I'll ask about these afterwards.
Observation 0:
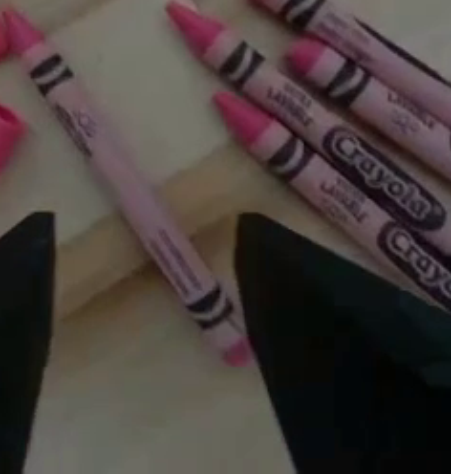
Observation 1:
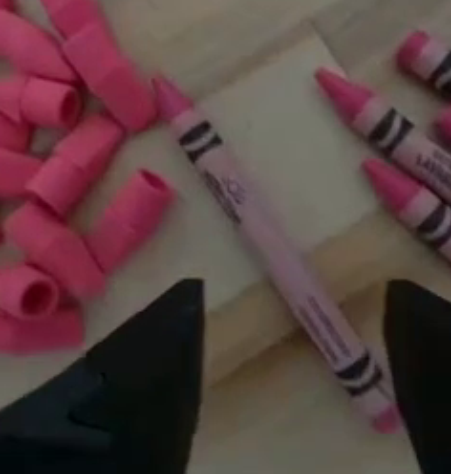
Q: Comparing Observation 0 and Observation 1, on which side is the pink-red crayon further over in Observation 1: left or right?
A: right
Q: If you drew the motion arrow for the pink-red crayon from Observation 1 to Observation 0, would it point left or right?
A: left
